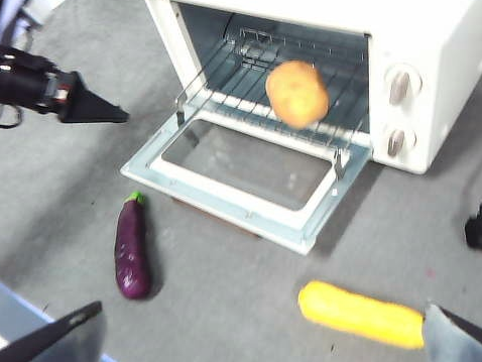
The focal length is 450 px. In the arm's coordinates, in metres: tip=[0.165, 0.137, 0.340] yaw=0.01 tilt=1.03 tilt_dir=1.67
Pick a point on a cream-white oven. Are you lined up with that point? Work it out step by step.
Cream-white oven: pixel (440, 46)
Going straight down, the gripper lands: below the image
Error right in the image ≈ 0.130 m
Error up in the image ≈ 0.295 m
Image right, in the arm's axes = (cos(yaw), sin(yaw)) = (cos(0.01), sin(0.01)) = (1.000, 0.010)
Image up, in the arm's axes = (-sin(yaw), cos(yaw)) = (-0.010, 1.000)
Move = error right * image right + error up * image up = 0.130 * (1.000, 0.010) + 0.295 * (-0.010, 1.000) = (0.127, 0.296) m
Goal = tip + move = (0.165, 0.137) + (0.127, 0.296) = (0.292, 0.433) m
Distance to move = sqrt(0.127^2 + 0.296^2) = 0.322 m
Lined up (within 0.02 m)? 0.322 >= 0.02, so no
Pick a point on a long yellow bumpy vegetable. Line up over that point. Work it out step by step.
Long yellow bumpy vegetable: pixel (360, 315)
Going straight down, the gripper lands: below the image
Error right in the image ≈ 0.051 m
Error up in the image ≈ 0.136 m
Image right, in the arm's axes = (cos(yaw), sin(yaw)) = (cos(0.01), sin(0.01)) = (1.000, 0.010)
Image up, in the arm's axes = (-sin(yaw), cos(yaw)) = (-0.010, 1.000)
Move = error right * image right + error up * image up = 0.051 * (1.000, 0.010) + 0.136 * (-0.010, 1.000) = (0.050, 0.137) m
Goal = tip + move = (0.165, 0.137) + (0.050, 0.137) = (0.215, 0.274) m
Distance to move = sqrt(0.050^2 + 0.137^2) = 0.146 m
Lined up before the move (within 0.02 m)? 0.146 >= 0.02, so no
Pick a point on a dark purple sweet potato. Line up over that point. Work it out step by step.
Dark purple sweet potato: pixel (132, 246)
Going straight down, the gripper lands: below the image
Error right in the image ≈ -0.202 m
Error up in the image ≈ 0.244 m
Image right, in the arm's axes = (cos(yaw), sin(yaw)) = (cos(0.01), sin(0.01)) = (1.000, 0.010)
Image up, in the arm's axes = (-sin(yaw), cos(yaw)) = (-0.010, 1.000)
Move = error right * image right + error up * image up = -0.202 * (1.000, 0.010) + 0.244 * (-0.010, 1.000) = (-0.204, 0.242) m
Goal = tip + move = (0.165, 0.137) + (-0.204, 0.242) = (-0.039, 0.379) m
Distance to move = sqrt((-0.204)^2 + 0.242^2) = 0.317 m
Lined up before the move (within 0.02 m)? 0.317 >= 0.02, so no
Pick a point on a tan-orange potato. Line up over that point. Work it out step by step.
Tan-orange potato: pixel (297, 94)
Going straight down, the gripper lands: below the image
Error right in the image ≈ 0.006 m
Error up in the image ≈ 0.345 m
Image right, in the arm's axes = (cos(yaw), sin(yaw)) = (cos(0.01), sin(0.01)) = (1.000, 0.010)
Image up, in the arm's axes = (-sin(yaw), cos(yaw)) = (-0.010, 1.000)
Move = error right * image right + error up * image up = 0.006 * (1.000, 0.010) + 0.345 * (-0.010, 1.000) = (0.003, 0.345) m
Goal = tip + move = (0.165, 0.137) + (0.003, 0.345) = (0.168, 0.482) m
Distance to move = sqrt(0.003^2 + 0.345^2) = 0.345 m
Lined up before the move (within 0.02 m)? 0.345 >= 0.02, so no
